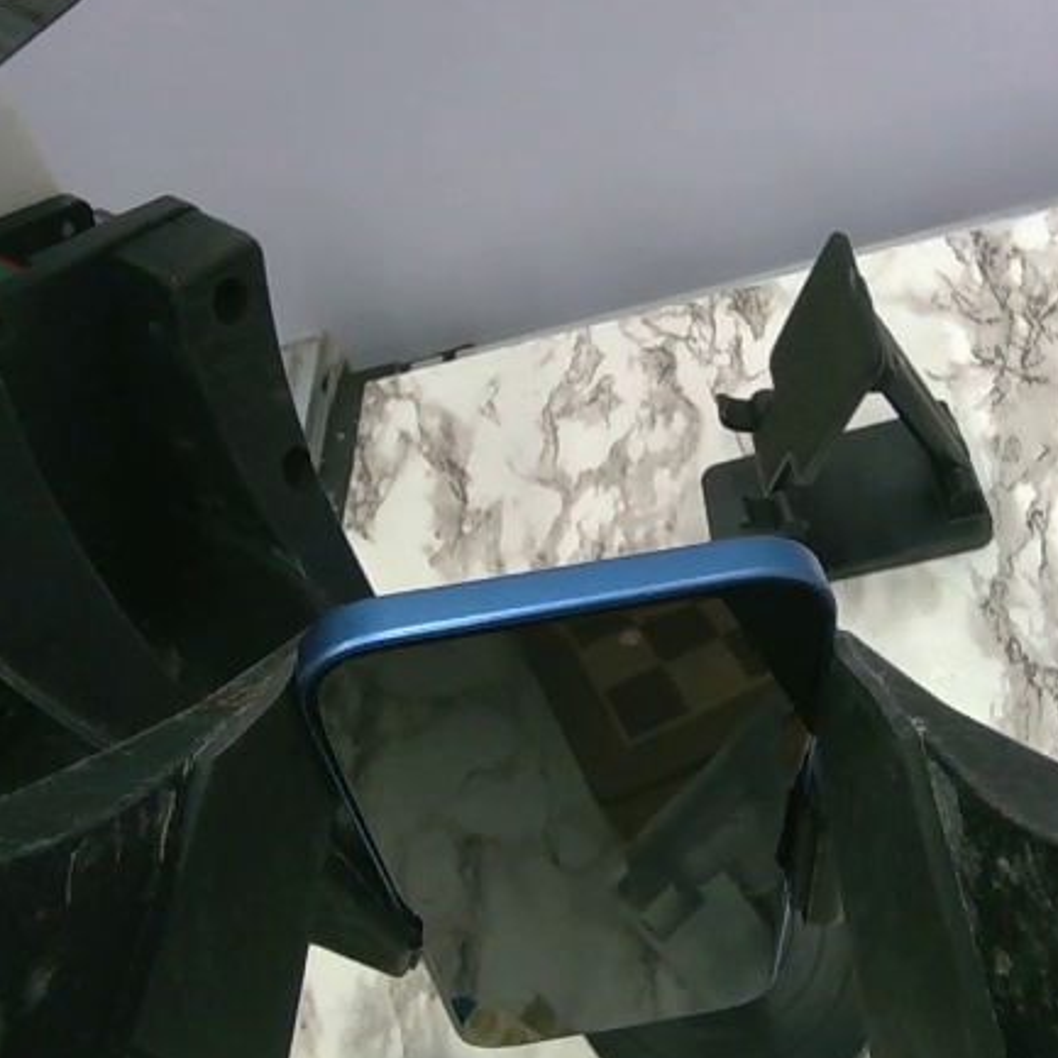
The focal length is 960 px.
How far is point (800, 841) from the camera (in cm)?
15.5
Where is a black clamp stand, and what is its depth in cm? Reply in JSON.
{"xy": [888, 494], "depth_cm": 40.7}
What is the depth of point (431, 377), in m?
0.546
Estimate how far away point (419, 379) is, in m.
0.549
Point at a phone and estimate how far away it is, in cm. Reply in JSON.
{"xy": [565, 751], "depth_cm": 13.3}
